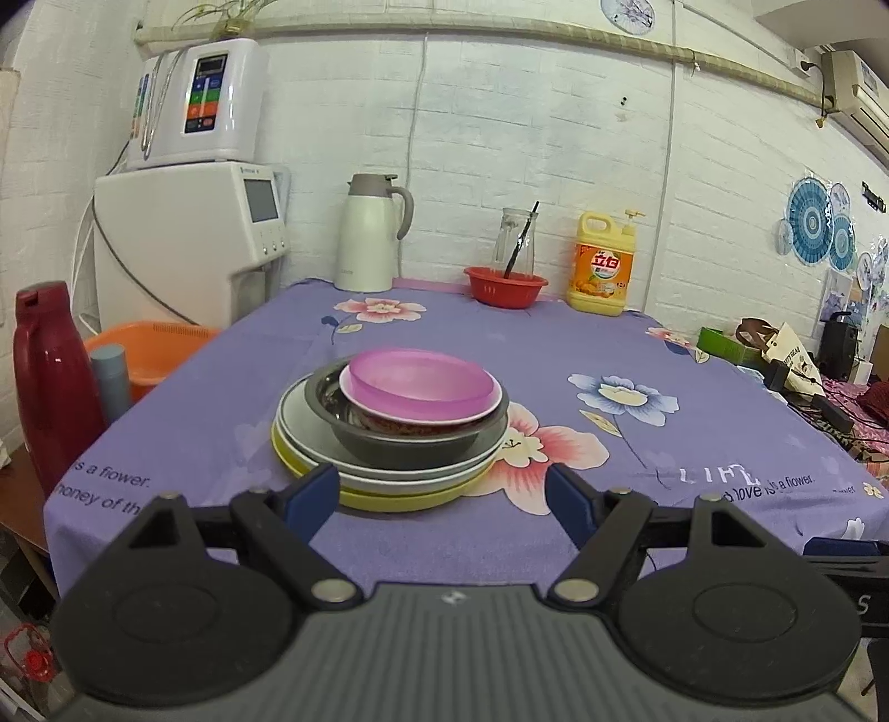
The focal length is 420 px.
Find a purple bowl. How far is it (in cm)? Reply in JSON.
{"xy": [424, 382], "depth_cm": 32.3}
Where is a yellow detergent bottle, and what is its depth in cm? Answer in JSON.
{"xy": [606, 246], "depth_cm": 89.1}
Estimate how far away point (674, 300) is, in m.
1.07
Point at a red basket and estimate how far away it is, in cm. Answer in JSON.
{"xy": [517, 291], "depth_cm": 83.9}
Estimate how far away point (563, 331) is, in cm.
73.6
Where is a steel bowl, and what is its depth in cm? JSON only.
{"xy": [384, 450], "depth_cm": 24.9}
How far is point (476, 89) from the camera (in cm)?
83.5
